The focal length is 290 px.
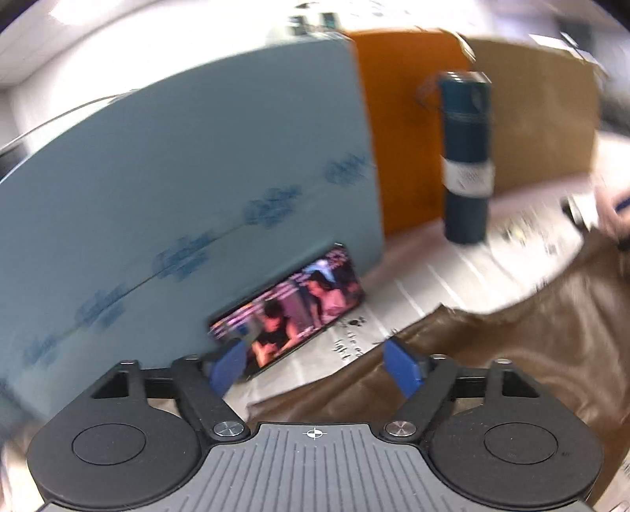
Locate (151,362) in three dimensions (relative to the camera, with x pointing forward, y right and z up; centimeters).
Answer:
(25.3, -16.6, -8.9)

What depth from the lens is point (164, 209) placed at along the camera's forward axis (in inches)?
8.06

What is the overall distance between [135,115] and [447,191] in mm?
346

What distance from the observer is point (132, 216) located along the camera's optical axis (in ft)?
0.630

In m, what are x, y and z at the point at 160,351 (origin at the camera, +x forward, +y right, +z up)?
(0.254, -0.153, -0.076)

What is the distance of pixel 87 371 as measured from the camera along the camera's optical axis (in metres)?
0.214

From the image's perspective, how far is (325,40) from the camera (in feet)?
0.679

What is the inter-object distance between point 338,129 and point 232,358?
8.87 inches

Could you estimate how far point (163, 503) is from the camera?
0.035 m

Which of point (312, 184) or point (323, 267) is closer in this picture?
point (312, 184)

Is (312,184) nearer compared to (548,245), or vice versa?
(312,184)

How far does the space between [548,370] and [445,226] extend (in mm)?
247

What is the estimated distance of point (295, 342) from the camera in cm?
29.6

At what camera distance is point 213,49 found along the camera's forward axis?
2.484m

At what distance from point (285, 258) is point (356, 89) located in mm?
184

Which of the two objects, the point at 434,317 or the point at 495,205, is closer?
the point at 434,317

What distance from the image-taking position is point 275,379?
10.66 inches
